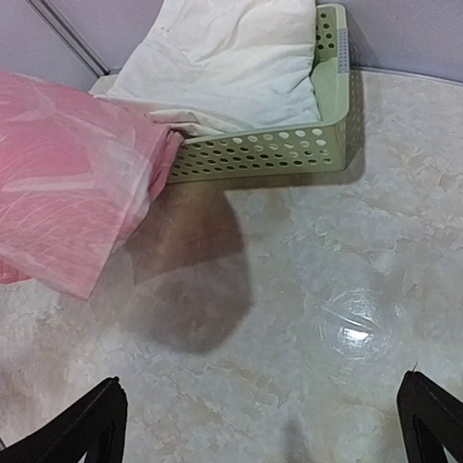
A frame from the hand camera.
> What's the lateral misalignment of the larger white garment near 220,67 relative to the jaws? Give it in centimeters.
left: 5.1
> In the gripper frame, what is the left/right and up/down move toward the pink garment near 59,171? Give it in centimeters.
left: 10.8, then up: 5.2
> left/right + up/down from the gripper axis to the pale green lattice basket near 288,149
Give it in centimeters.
right: 2.8, then up: 3.0
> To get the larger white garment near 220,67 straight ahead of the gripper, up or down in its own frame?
up
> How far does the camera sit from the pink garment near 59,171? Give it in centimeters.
15.3
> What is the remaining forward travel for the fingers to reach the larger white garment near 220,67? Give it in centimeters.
39.8
